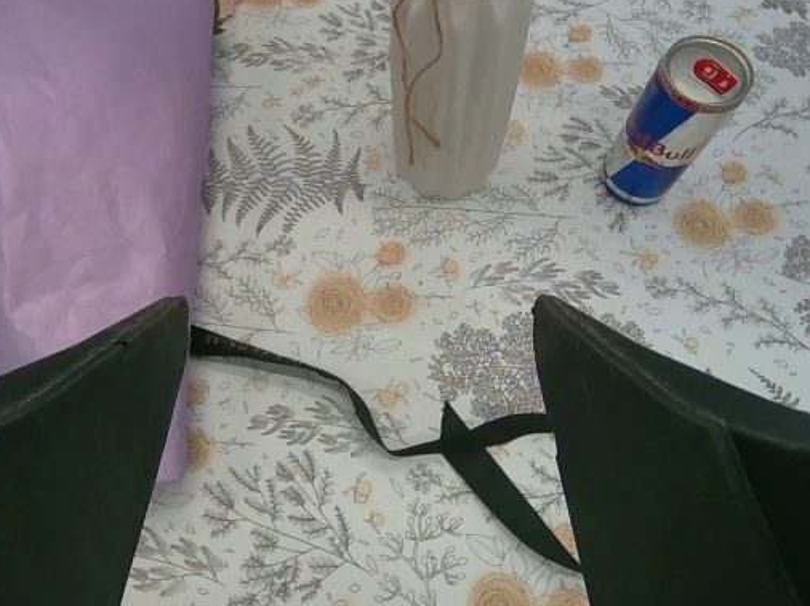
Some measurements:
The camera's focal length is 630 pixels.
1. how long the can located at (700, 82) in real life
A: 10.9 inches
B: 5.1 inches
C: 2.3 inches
B
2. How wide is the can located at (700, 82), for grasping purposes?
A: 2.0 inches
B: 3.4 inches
A
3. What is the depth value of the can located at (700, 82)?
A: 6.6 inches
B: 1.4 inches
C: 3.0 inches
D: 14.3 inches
D
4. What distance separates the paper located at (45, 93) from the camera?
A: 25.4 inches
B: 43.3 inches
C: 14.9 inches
C
